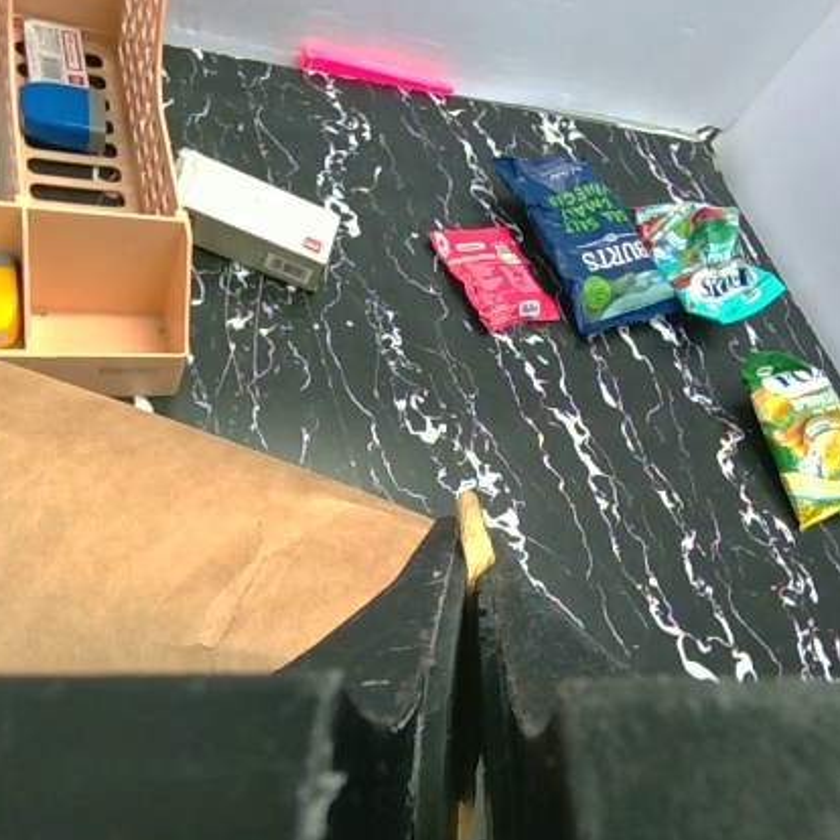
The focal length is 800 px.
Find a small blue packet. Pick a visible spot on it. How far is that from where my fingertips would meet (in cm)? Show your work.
Where the fingertips would meet: pixel (470, 541), depth ≈ 14.9 cm
Small blue packet: pixel (613, 283), depth ≈ 71.3 cm
Ahead = object depth − fingertip depth = 71.3 − 14.9 = 56.4 cm
Right of the fingertips ≈ 12.1 cm
Down from the fingertips ≈ -15.9 cm
Total distance = √(ahead² + right² + down²) = √(56.4² + 12.1² + (-15.9)²) = 59.8 cm
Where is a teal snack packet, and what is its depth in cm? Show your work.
Location: (690, 240)
Opposite edges: (675, 203), (745, 315)
Size in pixels = √((745 − 675)² + (315 − 203)²) = 132 px
Actual size ≈ 13.4 cm
Depth = focal length × actual size / size in pixels = 800 × 13.4 / 132 = 81.2 cm
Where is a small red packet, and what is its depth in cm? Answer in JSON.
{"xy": [483, 256], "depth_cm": 68.1}
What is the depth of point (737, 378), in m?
0.77
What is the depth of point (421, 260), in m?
0.65
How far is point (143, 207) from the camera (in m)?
0.52
